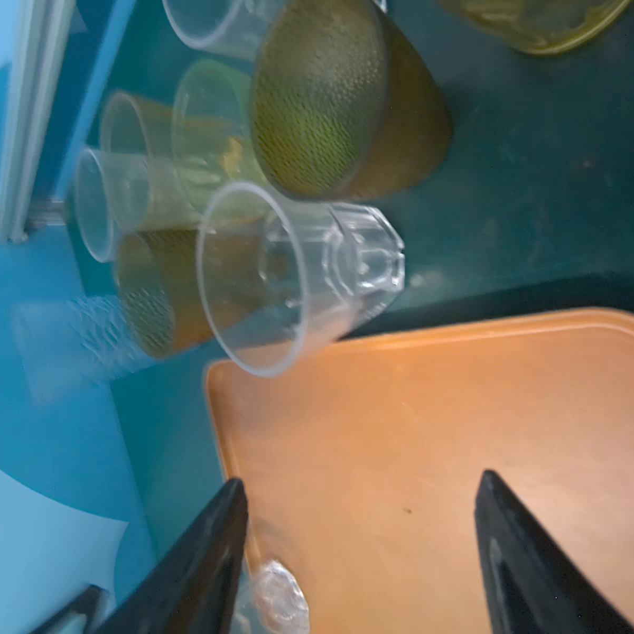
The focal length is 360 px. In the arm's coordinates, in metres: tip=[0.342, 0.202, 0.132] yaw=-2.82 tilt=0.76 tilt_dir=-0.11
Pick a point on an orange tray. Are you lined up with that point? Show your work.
Orange tray: pixel (574, 399)
Spot straight below the gripper: (497, 365)
Gap right in the image ≈ 0.033 m
Gap up in the image ≈ -0.008 m
Image right, in the arm's axes = (cos(yaw), sin(yaw)) = (cos(-2.82), sin(-2.82)) = (-0.949, -0.316)
Image up, in the arm's axes = (-sin(yaw), cos(yaw)) = (0.316, -0.949)
Move = gap right · image right + gap up · image up = 0.033 · (-0.949, -0.316) + (-0.008) · (0.316, -0.949) = (-0.034, -0.003) m
Goal = tip + move = (0.342, 0.202) + (-0.034, -0.003) = (0.308, 0.199) m
Length of the move = √((-0.034)² + (-0.003)²) = 0.034 m
Lined up (within 0.02 m)? 0.034 ≥ 0.02, so no
